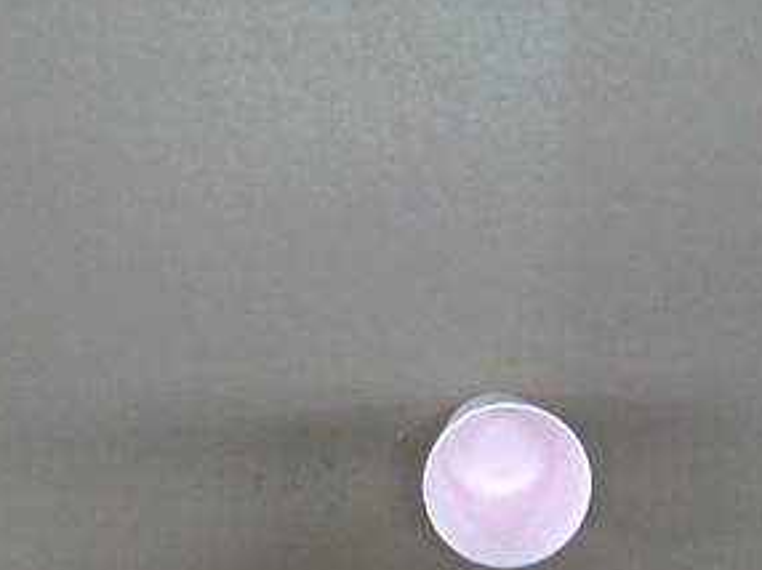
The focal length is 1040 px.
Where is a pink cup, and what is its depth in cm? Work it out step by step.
Location: (510, 467)
Opposite edges: (433, 447), (581, 521)
Span in the image = sqrt((581 - 433)^2 + (521 - 447)^2) = 165 px
Physical span: about 8.3 cm
Distance = focal length * physical span / span in the image = 1040 * 8.3 / 165 = 52.3 cm
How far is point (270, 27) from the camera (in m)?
0.50
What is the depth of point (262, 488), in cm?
55.0
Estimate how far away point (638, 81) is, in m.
0.50
